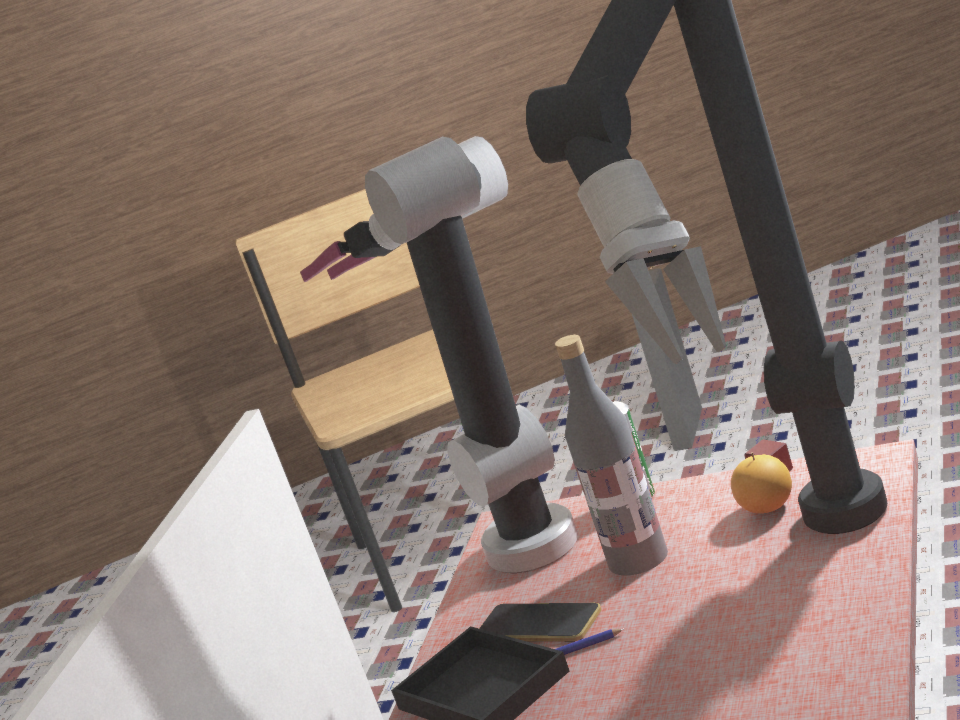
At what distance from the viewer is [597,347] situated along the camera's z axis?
493.4 cm

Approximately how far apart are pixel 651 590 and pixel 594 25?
288.0 cm

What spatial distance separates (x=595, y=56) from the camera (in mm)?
1753

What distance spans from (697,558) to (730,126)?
1.767 ft

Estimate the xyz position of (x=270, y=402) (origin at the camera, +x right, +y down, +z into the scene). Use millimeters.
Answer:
(-573, 116, 4717)

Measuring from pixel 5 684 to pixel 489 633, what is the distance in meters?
2.579

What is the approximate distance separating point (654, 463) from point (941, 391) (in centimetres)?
70.6

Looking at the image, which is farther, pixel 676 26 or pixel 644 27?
pixel 676 26

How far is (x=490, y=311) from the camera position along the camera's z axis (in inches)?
189.59

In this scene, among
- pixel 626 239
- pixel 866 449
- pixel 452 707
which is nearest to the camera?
pixel 626 239

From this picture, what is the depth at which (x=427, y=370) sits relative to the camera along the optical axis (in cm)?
398.7

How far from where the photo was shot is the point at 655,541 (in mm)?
2082

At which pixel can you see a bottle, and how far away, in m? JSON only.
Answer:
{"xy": [609, 470], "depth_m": 2.032}

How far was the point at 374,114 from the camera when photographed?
14.998 feet

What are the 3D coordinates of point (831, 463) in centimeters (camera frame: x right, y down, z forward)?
(40.8, 12.0, 200.4)

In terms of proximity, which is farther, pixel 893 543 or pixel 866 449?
pixel 866 449

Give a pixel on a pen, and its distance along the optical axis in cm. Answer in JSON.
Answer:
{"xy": [589, 641], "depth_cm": 196.5}

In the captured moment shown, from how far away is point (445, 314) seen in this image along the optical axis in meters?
2.048

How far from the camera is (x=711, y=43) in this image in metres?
1.808
